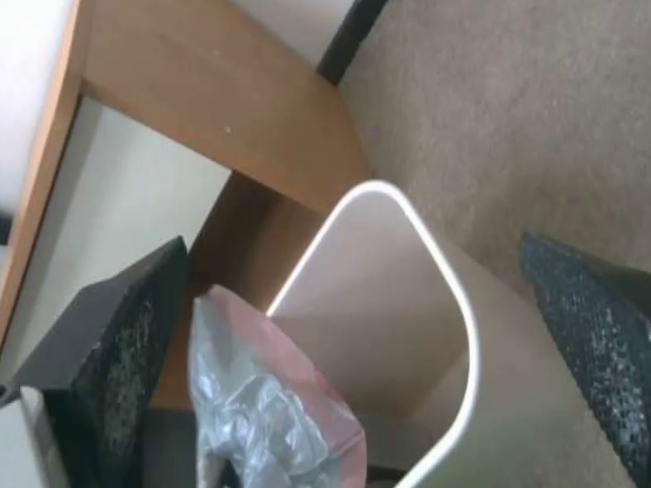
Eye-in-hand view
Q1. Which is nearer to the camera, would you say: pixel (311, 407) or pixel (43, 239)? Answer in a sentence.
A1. For pixel (311, 407) versus pixel (43, 239), closer to the camera is pixel (311, 407).

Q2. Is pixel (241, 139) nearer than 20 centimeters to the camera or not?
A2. No

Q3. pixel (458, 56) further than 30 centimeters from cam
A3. Yes

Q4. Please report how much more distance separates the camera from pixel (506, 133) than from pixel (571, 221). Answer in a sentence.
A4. Along the depth axis, pixel (506, 133) lies beyond pixel (571, 221) by 7.1 centimeters.

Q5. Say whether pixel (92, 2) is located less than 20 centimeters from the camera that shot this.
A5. No

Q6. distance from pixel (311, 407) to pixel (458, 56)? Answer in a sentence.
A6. The direct distance between pixel (311, 407) and pixel (458, 56) works out to 47.1 centimeters.

